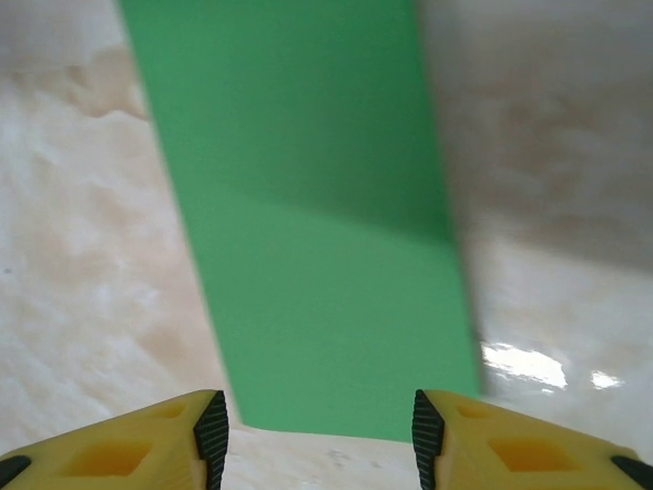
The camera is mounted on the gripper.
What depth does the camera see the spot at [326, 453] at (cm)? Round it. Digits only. 18
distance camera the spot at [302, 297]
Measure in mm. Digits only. 164
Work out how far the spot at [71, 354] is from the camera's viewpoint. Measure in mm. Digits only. 228
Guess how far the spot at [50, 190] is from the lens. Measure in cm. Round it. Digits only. 20
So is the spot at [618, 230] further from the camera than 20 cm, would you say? No
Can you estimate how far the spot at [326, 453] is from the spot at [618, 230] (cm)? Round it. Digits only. 14
